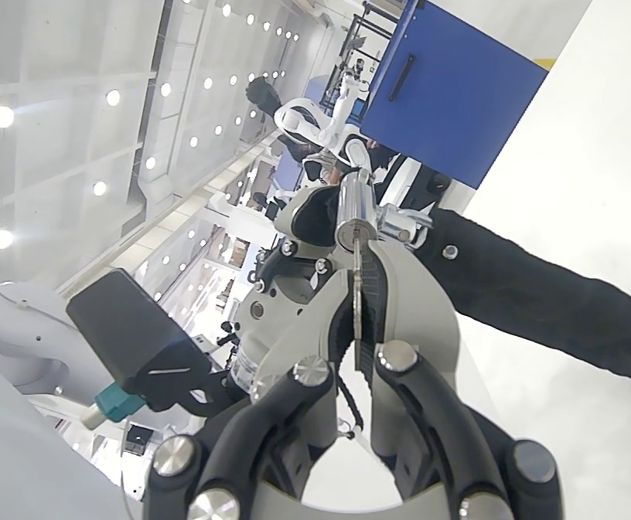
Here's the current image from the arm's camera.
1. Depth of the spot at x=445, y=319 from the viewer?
10.0 cm
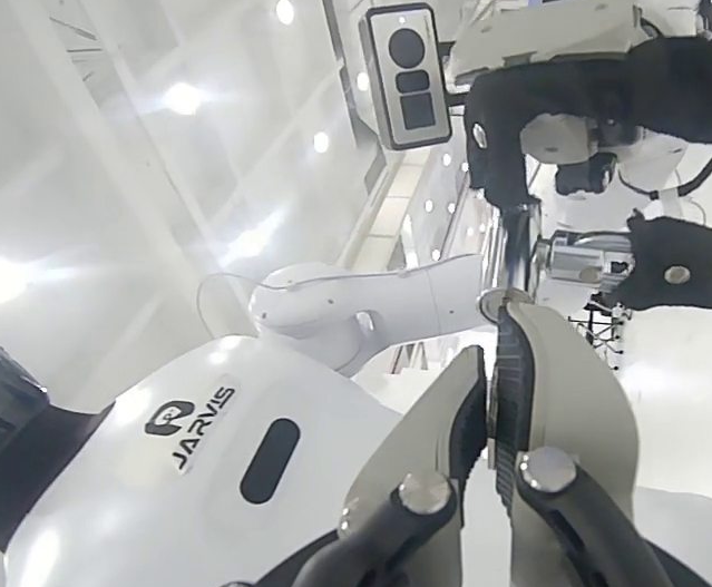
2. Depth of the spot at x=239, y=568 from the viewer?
35.5 cm
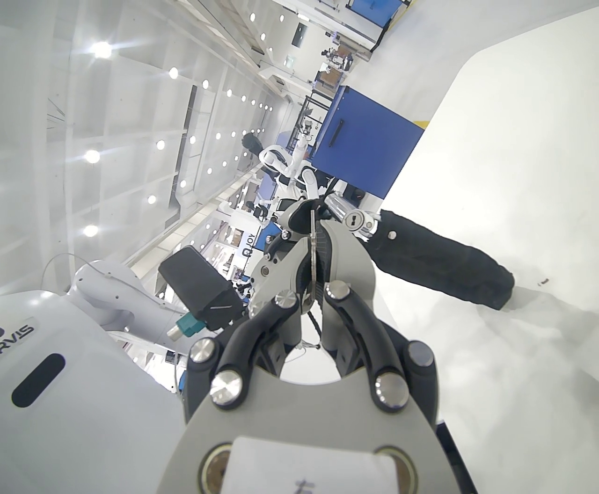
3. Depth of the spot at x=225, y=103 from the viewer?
559.1 cm
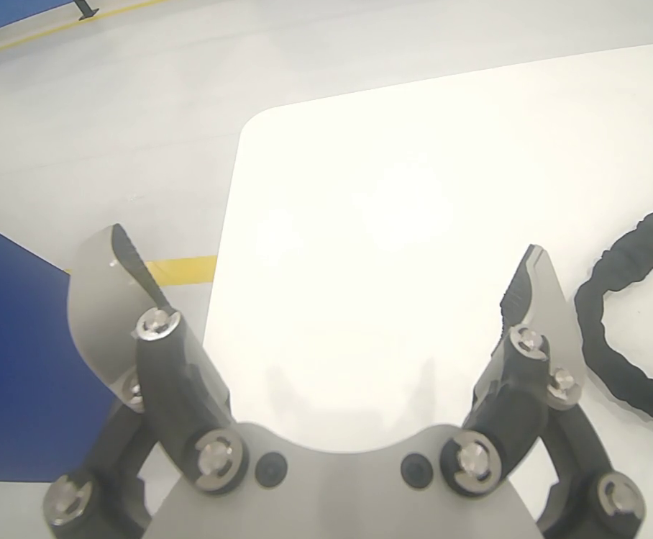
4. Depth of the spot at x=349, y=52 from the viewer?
163.5 cm
